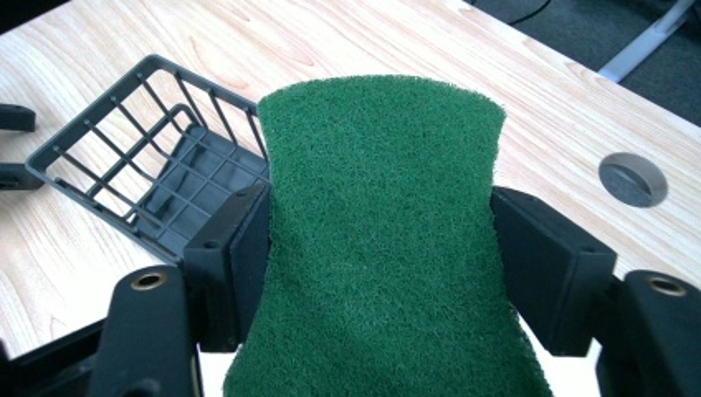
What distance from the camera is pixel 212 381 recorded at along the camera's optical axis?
222mm

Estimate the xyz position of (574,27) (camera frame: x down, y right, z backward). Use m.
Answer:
(-0.631, 0.830, -1.317)

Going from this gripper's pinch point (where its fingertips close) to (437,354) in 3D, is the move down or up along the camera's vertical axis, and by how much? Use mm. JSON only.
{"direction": "down", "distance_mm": 28}

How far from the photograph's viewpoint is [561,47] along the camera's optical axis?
1273 mm

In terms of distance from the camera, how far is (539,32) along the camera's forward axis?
131.2cm

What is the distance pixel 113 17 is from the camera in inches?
15.12

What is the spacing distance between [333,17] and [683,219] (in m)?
0.353

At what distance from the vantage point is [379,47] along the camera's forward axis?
0.355 metres

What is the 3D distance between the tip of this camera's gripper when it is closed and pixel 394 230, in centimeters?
2.5

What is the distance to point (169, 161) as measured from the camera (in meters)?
0.260

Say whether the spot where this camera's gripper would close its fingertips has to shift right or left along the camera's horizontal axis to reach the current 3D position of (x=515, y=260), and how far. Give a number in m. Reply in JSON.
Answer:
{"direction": "right", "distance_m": 0.030}

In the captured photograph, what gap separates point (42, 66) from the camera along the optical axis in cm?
35.5

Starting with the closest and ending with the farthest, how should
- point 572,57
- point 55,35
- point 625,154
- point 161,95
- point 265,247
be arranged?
1. point 265,247
2. point 625,154
3. point 161,95
4. point 55,35
5. point 572,57

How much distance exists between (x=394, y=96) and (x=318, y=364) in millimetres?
70

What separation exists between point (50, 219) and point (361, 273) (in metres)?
0.307

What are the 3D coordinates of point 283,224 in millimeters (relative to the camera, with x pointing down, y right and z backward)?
(7, -17, -91)

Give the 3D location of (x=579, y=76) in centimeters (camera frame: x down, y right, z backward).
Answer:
(-11.2, 21.1, -32.8)

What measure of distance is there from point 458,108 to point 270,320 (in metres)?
0.074

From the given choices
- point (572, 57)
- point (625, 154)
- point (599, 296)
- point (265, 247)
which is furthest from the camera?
point (572, 57)

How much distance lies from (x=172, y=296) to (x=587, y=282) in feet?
0.247

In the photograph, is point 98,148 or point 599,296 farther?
point 98,148

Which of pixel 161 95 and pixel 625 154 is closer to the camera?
pixel 625 154

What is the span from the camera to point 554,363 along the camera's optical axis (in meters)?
0.222

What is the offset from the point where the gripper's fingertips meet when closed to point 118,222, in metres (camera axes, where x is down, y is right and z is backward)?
(0.005, -0.115, -0.051)

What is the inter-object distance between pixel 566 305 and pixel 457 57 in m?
0.323

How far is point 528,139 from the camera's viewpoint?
29.8 cm

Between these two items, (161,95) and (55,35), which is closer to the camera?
(161,95)
